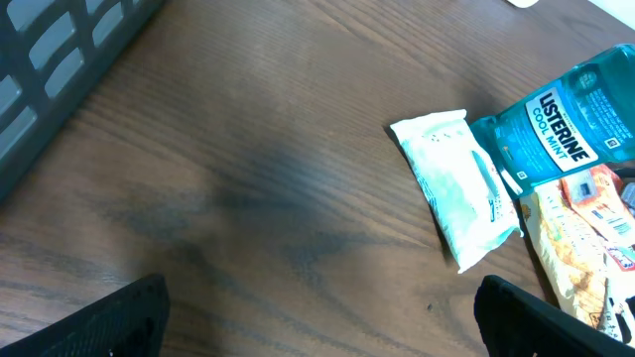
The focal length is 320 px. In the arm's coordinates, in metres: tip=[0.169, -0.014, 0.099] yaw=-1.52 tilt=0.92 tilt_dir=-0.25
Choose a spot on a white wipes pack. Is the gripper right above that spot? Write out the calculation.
White wipes pack: pixel (454, 172)
Spot straight below the gripper: (250, 303)
Error right in the picture: about 0.137 m
Error up in the picture: about 0.095 m
Picture right, in the arm's axes = (cos(yaw), sin(yaw)) = (cos(-1.52), sin(-1.52)) = (0.051, -0.999)
Picture up, in the arm's axes = (-sin(yaw), cos(yaw)) = (0.999, 0.051)
Move = error right * picture right + error up * picture up = 0.137 * (0.051, -0.999) + 0.095 * (0.999, 0.051) = (0.102, -0.132) m
New position = tip + move = (0.169, -0.014) + (0.102, -0.132) = (0.271, -0.146) m
Distance to move = sqrt(0.102^2 + (-0.132)^2) = 0.167 m
Lined up (within 0.02 m)? 0.167 >= 0.02, so no
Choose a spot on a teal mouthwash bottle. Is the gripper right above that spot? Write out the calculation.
Teal mouthwash bottle: pixel (563, 132)
Spot straight below the gripper: (250, 303)
Error right in the picture: about 0.192 m
Error up in the picture: about 0.114 m
Picture right, in the arm's axes = (cos(yaw), sin(yaw)) = (cos(-1.52), sin(-1.52)) = (0.051, -0.999)
Picture up, in the arm's axes = (-sin(yaw), cos(yaw)) = (0.999, 0.051)
Move = error right * picture right + error up * picture up = 0.192 * (0.051, -0.999) + 0.114 * (0.999, 0.051) = (0.124, -0.186) m
New position = tip + move = (0.169, -0.014) + (0.124, -0.186) = (0.293, -0.200) m
Distance to move = sqrt(0.124^2 + (-0.186)^2) = 0.224 m
Lined up (within 0.02 m)? 0.224 >= 0.02, so no
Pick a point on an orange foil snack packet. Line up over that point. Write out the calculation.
Orange foil snack packet: pixel (591, 187)
Spot straight below the gripper: (250, 303)
Error right in the picture: about 0.296 m
Error up in the picture: about 0.105 m
Picture right, in the arm's axes = (cos(yaw), sin(yaw)) = (cos(-1.52), sin(-1.52)) = (0.051, -0.999)
Picture up, in the arm's axes = (-sin(yaw), cos(yaw)) = (0.999, 0.051)
Move = error right * picture right + error up * picture up = 0.296 * (0.051, -0.999) + 0.105 * (0.999, 0.051) = (0.120, -0.290) m
New position = tip + move = (0.169, -0.014) + (0.120, -0.290) = (0.289, -0.304) m
Distance to move = sqrt(0.120^2 + (-0.290)^2) = 0.314 m
Lined up already (within 0.02 m)? 0.314 >= 0.02, so no
